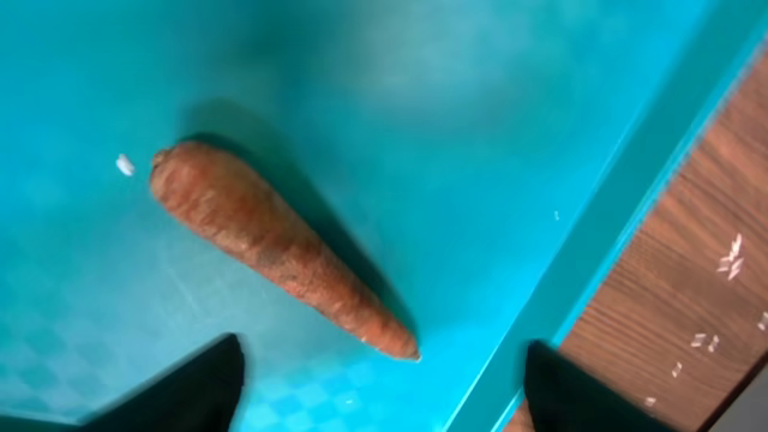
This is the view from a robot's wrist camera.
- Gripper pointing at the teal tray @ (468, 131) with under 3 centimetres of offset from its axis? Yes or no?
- No.
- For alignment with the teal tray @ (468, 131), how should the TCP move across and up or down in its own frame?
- Right 3.2 centimetres, up 3.7 centimetres.
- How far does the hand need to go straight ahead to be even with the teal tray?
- 7.4 centimetres.
